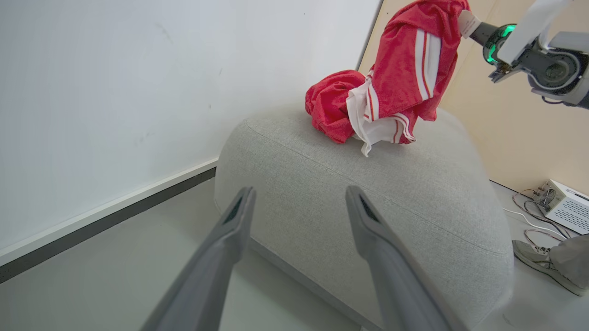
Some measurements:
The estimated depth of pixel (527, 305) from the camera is 0.640 metres.
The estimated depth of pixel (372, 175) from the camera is 0.362 metres.
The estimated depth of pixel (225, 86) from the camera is 0.644 metres.
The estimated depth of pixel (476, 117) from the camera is 1.302 metres.
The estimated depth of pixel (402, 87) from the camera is 0.316 metres.
